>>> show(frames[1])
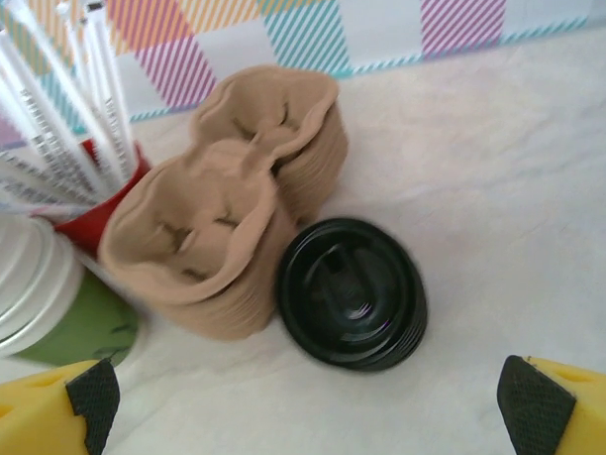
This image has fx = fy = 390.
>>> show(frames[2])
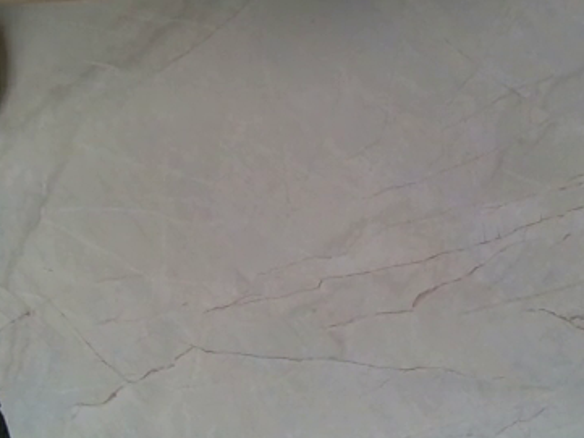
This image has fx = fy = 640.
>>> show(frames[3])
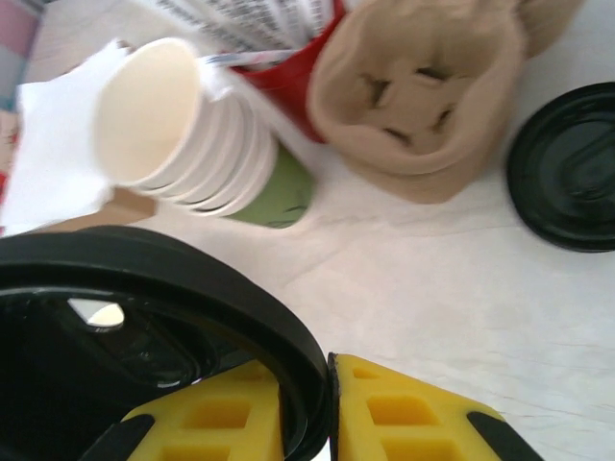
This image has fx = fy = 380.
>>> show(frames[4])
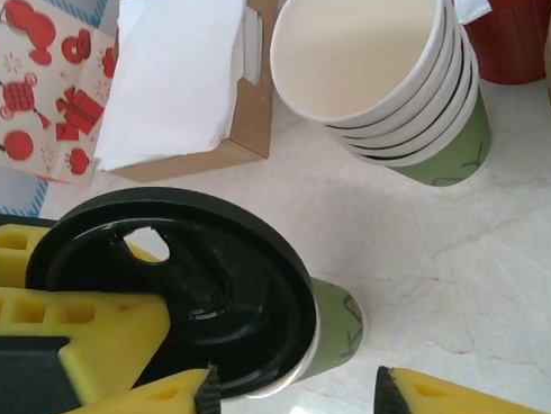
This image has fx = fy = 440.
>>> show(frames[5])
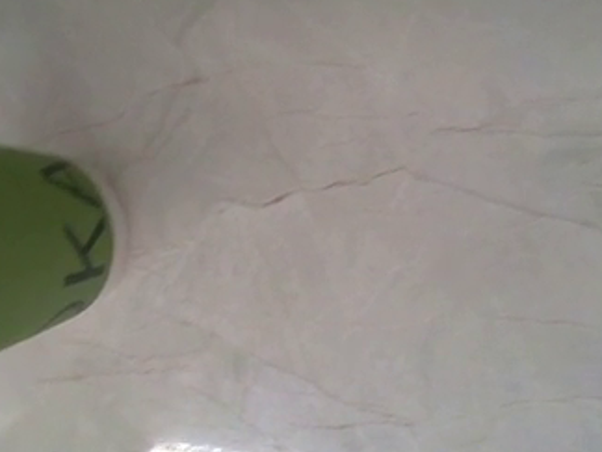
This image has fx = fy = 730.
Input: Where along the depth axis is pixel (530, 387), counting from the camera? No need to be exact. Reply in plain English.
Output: Relative to the camera, pixel (530, 387) sits at a depth of 24 cm.
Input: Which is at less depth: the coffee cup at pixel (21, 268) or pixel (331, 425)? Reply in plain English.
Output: In the comparison between the coffee cup at pixel (21, 268) and pixel (331, 425), the closer to the camera is the coffee cup at pixel (21, 268).
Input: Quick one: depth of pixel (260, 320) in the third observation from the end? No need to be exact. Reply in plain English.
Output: As far as I can tell, pixel (260, 320) in the third observation from the end is 7 cm from the camera.
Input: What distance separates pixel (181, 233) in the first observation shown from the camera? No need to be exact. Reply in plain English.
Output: The picture puts pixel (181, 233) in the first observation shown at a depth of 29 cm.
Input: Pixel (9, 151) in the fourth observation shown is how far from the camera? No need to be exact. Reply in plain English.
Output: Seen from the camera, pixel (9, 151) in the fourth observation shown lies at a depth of 55 cm.
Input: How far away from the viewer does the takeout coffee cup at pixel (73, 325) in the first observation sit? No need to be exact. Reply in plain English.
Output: The picture puts the takeout coffee cup at pixel (73, 325) in the first observation at a depth of 25 cm.
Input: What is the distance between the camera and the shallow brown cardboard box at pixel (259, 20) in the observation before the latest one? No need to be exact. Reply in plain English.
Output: As far as I can tell, the shallow brown cardboard box at pixel (259, 20) in the observation before the latest one is 45 cm from the camera.
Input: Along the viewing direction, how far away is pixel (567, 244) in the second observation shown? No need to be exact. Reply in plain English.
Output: Pixel (567, 244) in the second observation shown lies at roughly 20 cm from the camera.
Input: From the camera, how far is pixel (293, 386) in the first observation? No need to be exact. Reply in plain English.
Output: Looking through the camera, pixel (293, 386) in the first observation is about 28 cm away.
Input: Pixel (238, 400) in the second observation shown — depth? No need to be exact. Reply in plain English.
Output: The distance from the camera to pixel (238, 400) in the second observation shown is 25 cm.
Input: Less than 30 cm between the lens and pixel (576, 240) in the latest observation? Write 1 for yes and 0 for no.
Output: 1
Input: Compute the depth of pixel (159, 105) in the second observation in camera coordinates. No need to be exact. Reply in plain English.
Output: Pixel (159, 105) in the second observation sits 25 cm from the camera.
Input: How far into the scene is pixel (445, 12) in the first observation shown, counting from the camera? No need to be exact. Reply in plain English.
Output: The z-distance from the camera to pixel (445, 12) in the first observation shown is 43 cm.
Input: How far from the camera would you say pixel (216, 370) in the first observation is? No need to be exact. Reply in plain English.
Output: From the lens, pixel (216, 370) in the first observation is about 30 cm away.
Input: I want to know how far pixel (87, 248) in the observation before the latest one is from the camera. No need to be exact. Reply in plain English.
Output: The distance between the camera and pixel (87, 248) in the observation before the latest one comes out to 13 cm.
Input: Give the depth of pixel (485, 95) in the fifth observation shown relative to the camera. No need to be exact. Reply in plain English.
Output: The z-distance from the camera to pixel (485, 95) in the fifth observation shown is 23 cm.
